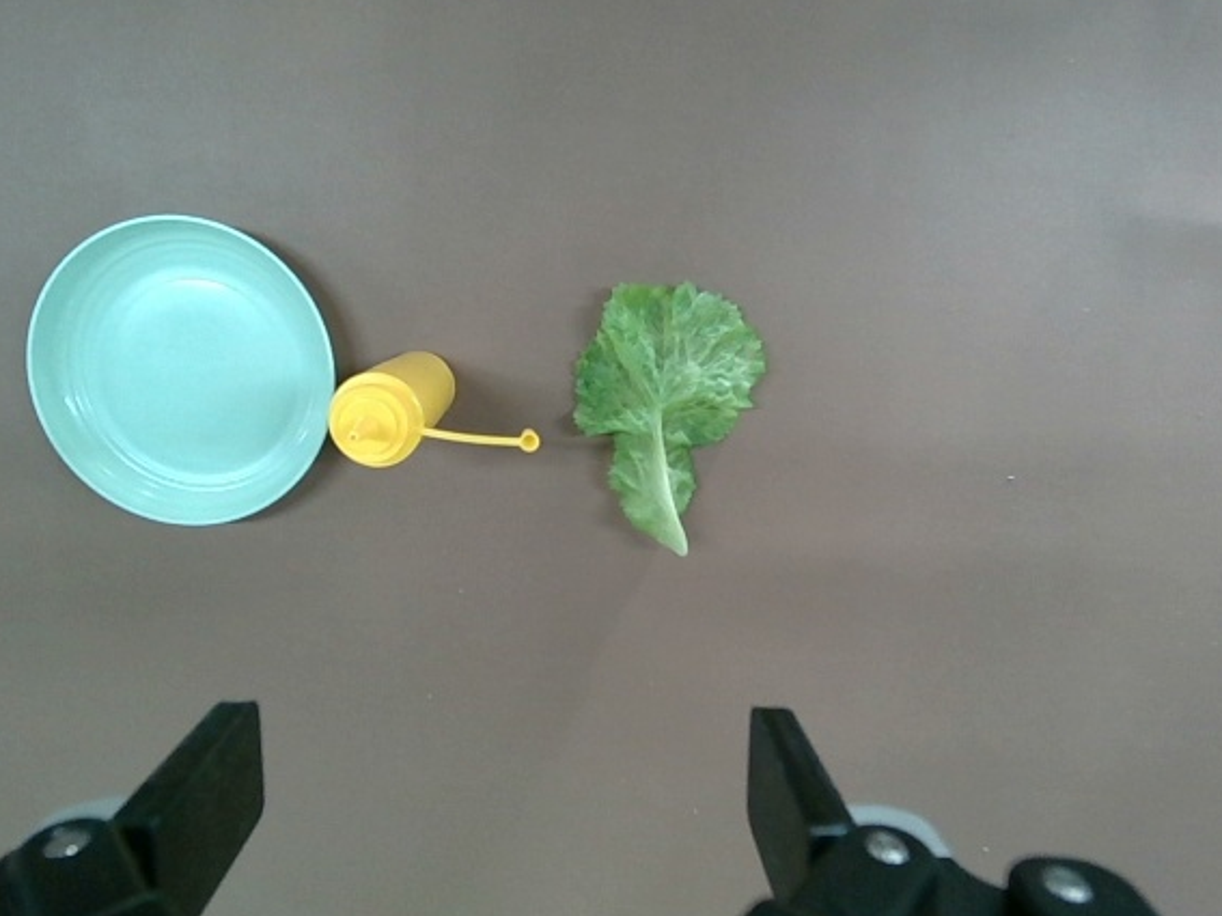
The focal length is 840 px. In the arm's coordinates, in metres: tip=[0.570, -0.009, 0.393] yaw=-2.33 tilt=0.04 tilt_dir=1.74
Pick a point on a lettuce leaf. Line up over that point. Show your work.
Lettuce leaf: pixel (671, 367)
Spot straight below the gripper: (561, 424)
Offset right in the picture ≈ 0.071 m
Offset up in the picture ≈ 0.038 m
Picture right, in the arm's axes = (cos(yaw), sin(yaw)) = (cos(-2.33), sin(-2.33)) = (-0.688, -0.725)
Picture up, in the arm's axes = (-sin(yaw), cos(yaw)) = (0.725, -0.688)
Move = offset right * picture right + offset up * picture up = 0.071 * (-0.688, -0.725) + 0.038 * (0.725, -0.688) = (-0.021, -0.078) m
Target = tip + move = (0.570, -0.009) + (-0.021, -0.078) = (0.549, -0.087) m
Distance to move = sqrt((-0.021)^2 + (-0.078)^2) = 0.081 m
Lined up before the move (within 0.02 m)? 0.081 >= 0.02, so no
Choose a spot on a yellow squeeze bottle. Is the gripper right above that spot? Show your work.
Yellow squeeze bottle: pixel (393, 404)
Spot straight below the gripper: (561, 424)
Offset right in the picture ≈ -0.077 m
Offset up in the picture ≈ 0.033 m
Picture right, in the arm's axes = (cos(yaw), sin(yaw)) = (cos(-2.33), sin(-2.33)) = (-0.688, -0.725)
Picture up, in the arm's axes = (-sin(yaw), cos(yaw)) = (0.725, -0.688)
Move = offset right * picture right + offset up * picture up = -0.077 * (-0.688, -0.725) + 0.033 * (0.725, -0.688) = (0.077, 0.033) m
Target = tip + move = (0.570, -0.009) + (0.077, 0.033) = (0.647, 0.024) m
Distance to move = sqrt(0.077^2 + 0.033^2) = 0.084 m
Lined up (within 0.02 m)? 0.084 >= 0.02, so no
